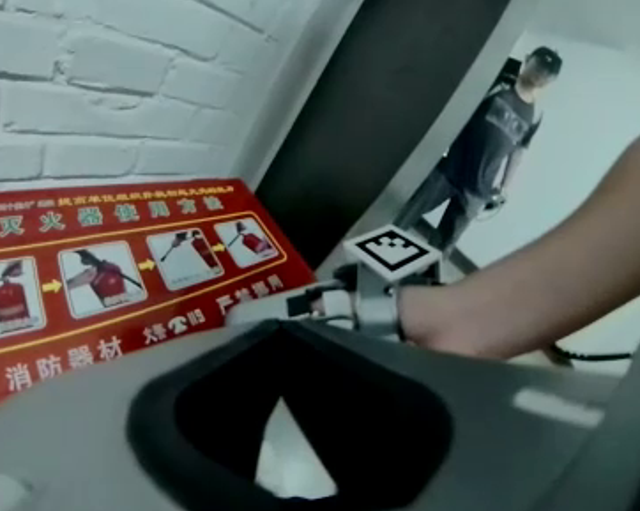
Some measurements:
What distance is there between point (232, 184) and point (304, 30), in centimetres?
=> 26.1
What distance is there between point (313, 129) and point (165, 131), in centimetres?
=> 25.0
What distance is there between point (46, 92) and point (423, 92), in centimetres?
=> 46.1
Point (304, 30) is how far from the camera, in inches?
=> 12.1
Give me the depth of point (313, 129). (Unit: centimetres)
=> 42.6
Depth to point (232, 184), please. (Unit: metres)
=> 0.359
